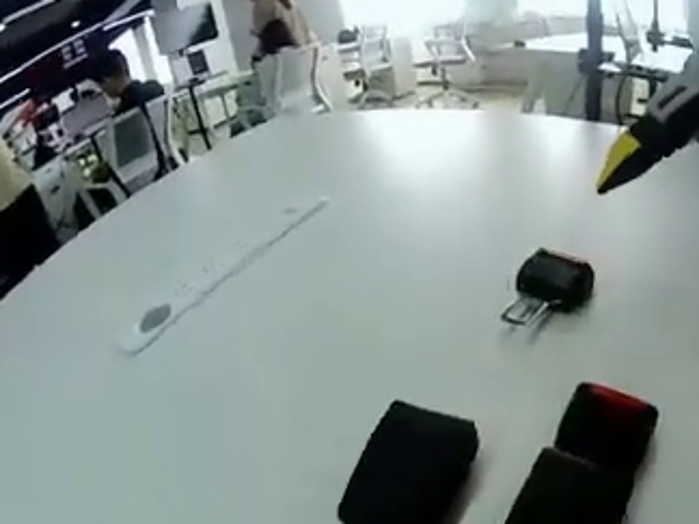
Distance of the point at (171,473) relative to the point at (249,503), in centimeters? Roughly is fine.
Close to 7 cm.
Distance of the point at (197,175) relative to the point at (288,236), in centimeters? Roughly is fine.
Close to 43 cm.
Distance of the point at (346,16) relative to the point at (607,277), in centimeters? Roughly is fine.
Close to 539 cm.
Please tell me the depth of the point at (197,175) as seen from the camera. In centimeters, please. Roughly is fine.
The camera is 83 cm from the point at (197,175).
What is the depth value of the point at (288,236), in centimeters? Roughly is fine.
I'd say 50 cm.
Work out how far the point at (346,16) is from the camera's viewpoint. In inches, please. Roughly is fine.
That's 191 in.
